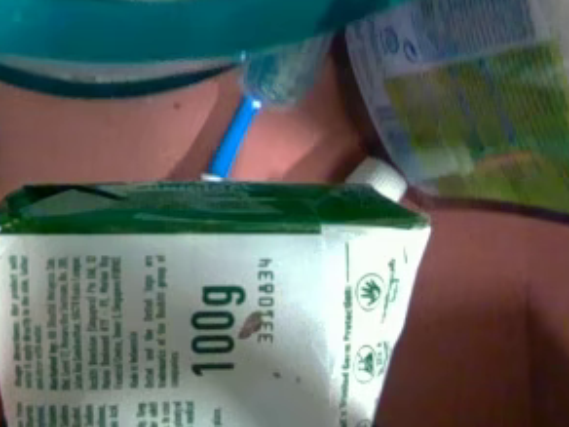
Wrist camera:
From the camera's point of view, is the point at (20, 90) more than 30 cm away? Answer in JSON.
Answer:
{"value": false}
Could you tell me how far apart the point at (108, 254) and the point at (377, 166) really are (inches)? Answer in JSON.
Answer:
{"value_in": 5.7}
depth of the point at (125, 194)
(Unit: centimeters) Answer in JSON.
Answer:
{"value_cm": 7.6}
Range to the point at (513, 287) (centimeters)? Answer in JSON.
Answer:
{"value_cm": 23.4}
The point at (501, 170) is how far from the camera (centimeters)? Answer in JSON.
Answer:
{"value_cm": 15.0}
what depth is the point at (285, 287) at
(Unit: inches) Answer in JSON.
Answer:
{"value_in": 2.8}
